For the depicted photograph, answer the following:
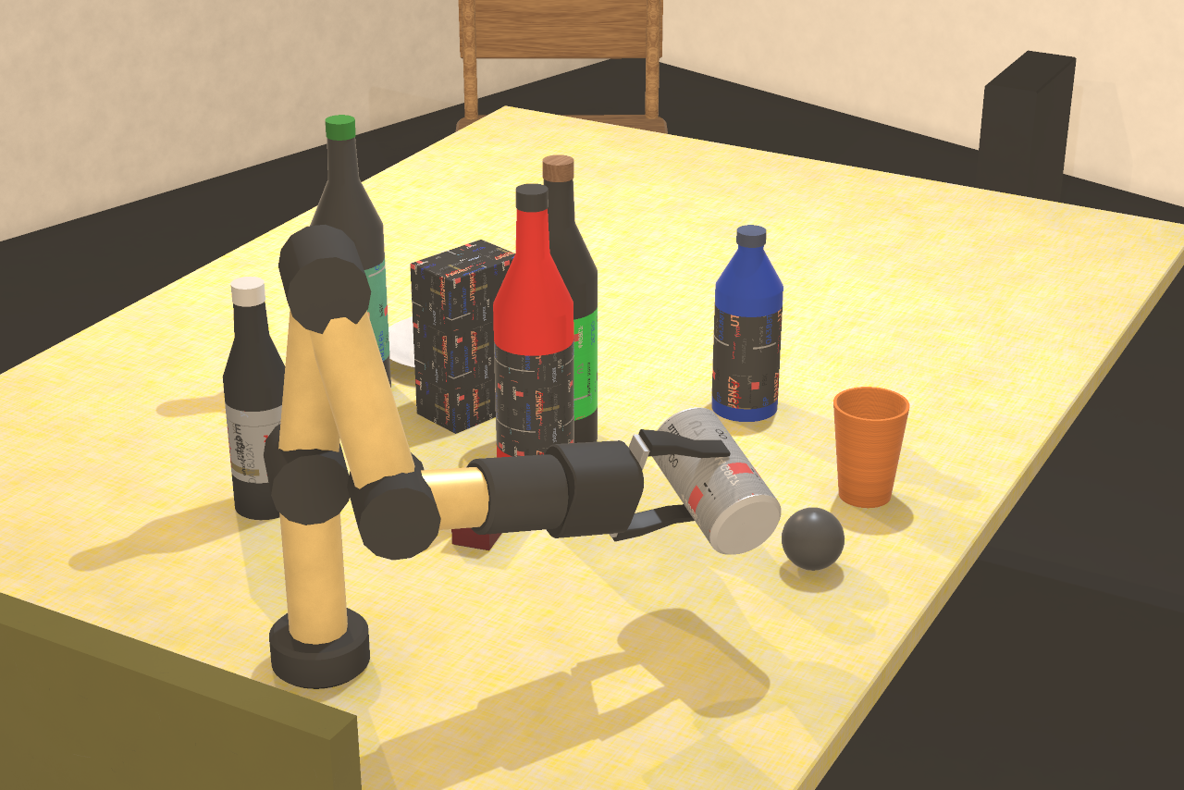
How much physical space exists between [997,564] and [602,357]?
1.415 meters

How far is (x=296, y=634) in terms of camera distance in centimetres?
158.0

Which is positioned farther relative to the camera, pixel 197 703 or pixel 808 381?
pixel 808 381

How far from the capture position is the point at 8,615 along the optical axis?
90.5 cm

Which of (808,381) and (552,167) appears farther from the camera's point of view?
(808,381)

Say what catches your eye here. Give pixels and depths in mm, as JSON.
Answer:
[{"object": "cup", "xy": [869, 443], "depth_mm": 1807}, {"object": "bottle", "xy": [252, 399], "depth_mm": 1769}]

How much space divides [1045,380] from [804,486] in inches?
14.55

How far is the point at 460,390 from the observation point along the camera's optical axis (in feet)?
6.451

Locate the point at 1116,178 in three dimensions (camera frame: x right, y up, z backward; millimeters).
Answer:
(1356, 559, -4994)

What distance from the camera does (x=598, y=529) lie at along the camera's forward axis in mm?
1559

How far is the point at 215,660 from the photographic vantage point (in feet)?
5.304

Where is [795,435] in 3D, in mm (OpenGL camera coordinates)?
(209, -41, -1982)

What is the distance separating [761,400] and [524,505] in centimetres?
55.1

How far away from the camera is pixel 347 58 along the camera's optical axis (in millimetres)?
5269

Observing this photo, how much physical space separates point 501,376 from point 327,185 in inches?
11.98

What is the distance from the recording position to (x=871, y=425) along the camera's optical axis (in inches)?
70.73

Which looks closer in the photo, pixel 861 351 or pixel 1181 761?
pixel 861 351

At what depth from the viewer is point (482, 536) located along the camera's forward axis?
5.806 feet
